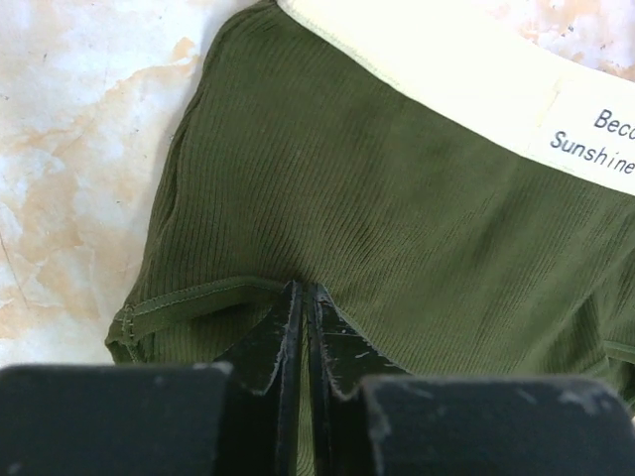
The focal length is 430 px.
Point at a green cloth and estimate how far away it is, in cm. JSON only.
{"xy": [470, 250], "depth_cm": 17.3}
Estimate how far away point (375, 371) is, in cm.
7.6
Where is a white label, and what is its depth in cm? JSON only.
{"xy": [607, 139], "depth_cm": 16.7}
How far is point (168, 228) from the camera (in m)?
0.13
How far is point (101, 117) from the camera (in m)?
0.12
